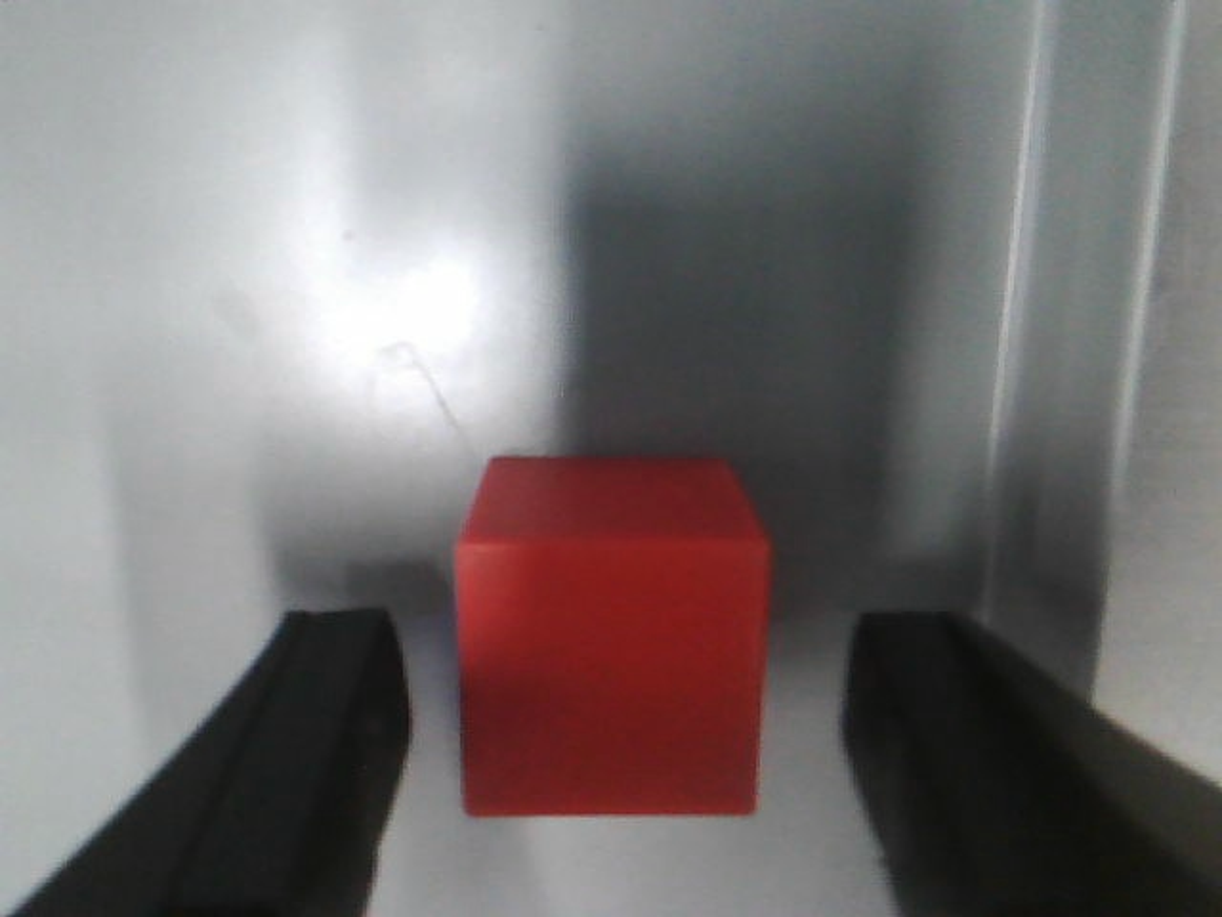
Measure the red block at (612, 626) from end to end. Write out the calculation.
True size ≈ 4.7 cm
Opposite edges: (612, 459), (612, 812)
Size in pixels = 812 - 459 = 353 px
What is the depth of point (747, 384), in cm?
13.7
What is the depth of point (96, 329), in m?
0.135
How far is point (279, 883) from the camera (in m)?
0.072
